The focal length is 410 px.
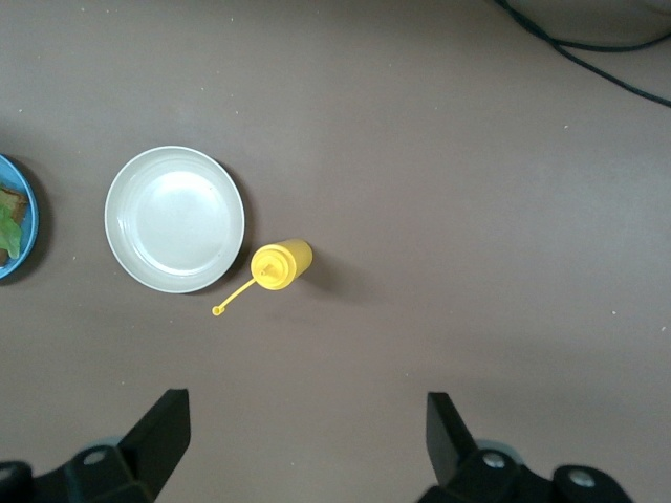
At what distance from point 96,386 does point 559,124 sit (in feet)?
2.45

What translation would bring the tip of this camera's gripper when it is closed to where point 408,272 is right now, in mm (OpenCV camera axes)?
(105, -33, 381)

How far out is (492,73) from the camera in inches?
20.35

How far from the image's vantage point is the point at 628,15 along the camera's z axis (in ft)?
1.63

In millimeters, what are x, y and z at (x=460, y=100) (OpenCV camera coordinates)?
(159, -198, 523)

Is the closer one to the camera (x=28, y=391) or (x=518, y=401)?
(x=518, y=401)

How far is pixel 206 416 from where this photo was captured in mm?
591

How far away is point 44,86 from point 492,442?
80.5 cm

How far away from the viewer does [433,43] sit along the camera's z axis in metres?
0.52

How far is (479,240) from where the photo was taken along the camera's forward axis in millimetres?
534

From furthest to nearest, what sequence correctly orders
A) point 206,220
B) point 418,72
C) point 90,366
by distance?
point 90,366
point 206,220
point 418,72

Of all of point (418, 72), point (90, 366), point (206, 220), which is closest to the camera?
point (418, 72)

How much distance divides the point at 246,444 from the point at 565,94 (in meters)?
0.65

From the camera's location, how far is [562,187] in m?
0.52

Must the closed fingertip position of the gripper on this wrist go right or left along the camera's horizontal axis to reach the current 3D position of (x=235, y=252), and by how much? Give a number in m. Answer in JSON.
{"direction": "left", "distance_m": 0.127}

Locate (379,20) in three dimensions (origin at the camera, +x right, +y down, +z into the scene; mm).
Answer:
(53, -303, 525)

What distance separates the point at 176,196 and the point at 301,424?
1.206ft

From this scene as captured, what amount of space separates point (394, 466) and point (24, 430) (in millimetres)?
565

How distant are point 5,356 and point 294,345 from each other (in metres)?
0.45

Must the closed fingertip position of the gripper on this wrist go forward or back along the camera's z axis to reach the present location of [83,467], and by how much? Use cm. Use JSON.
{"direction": "back", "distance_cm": 6.3}

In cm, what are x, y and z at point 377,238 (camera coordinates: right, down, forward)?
(5.3, -2.0, 54.5)

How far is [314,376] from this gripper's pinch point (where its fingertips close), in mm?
422

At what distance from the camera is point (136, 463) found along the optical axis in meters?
0.11

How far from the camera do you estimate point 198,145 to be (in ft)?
1.84

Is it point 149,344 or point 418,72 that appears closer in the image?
point 418,72

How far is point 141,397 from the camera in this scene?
0.60 m

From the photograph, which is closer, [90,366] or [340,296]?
[340,296]
